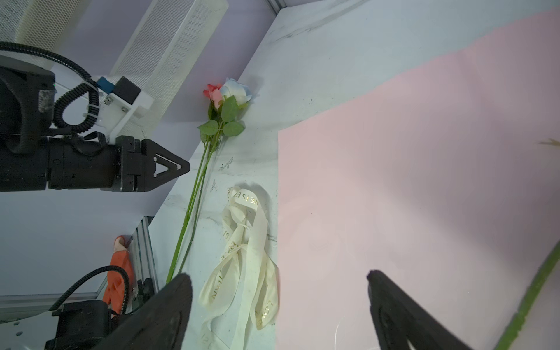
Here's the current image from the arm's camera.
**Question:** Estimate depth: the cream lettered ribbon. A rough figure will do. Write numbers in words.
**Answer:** Two hundred sixty-nine millimetres

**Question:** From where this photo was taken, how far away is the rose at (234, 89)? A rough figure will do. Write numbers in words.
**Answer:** Four hundred sixty-two millimetres

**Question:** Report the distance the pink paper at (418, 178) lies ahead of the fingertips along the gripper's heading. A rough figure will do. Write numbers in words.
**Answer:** One hundred twenty-two millimetres

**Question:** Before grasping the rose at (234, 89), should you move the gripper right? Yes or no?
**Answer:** No

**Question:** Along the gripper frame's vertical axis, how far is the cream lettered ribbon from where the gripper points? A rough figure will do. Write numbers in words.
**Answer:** Down one hundred seventy-four millimetres

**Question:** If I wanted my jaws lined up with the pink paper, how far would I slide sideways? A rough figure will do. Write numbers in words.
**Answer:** Right one hundred fifty-six millimetres

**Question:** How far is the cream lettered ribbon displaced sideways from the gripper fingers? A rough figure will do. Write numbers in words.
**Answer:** Left twenty-three millimetres

